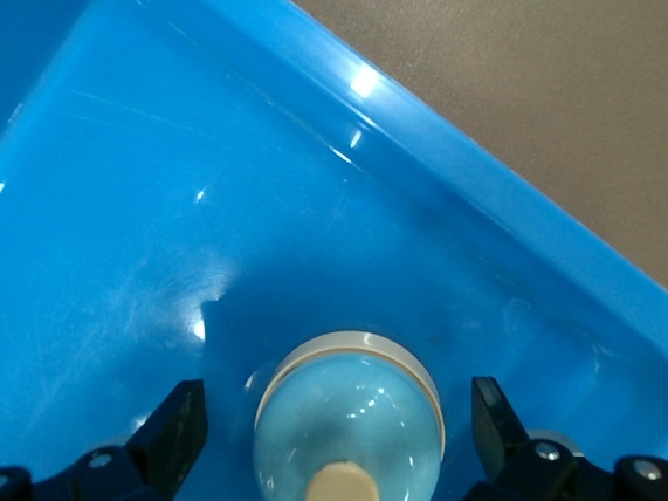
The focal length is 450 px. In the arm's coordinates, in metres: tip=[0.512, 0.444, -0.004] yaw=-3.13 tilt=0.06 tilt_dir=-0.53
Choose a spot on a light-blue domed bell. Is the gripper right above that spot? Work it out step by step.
Light-blue domed bell: at (346, 421)
Where the gripper would land: (337, 386)
Error right in the picture ~ 0.007 m
Error up in the picture ~ 0.004 m
Picture right, in the arm's axes = (cos(yaw), sin(yaw)) = (cos(-3.13), sin(-3.13)) = (-1.000, -0.012)
Picture up, in the arm's axes = (-sin(yaw), cos(yaw)) = (0.012, -1.000)
Move = error right * picture right + error up * picture up = 0.007 * (-1.000, -0.012) + 0.004 * (0.012, -1.000) = (-0.007, -0.004) m
Target = tip + move = (0.512, 0.444) + (-0.007, -0.004) = (0.505, 0.440) m
Distance to move = sqrt((-0.007)**2 + (-0.004)**2) = 0.008 m
Lined up (within 0.02 m)? 0.008 < 0.02, so yes
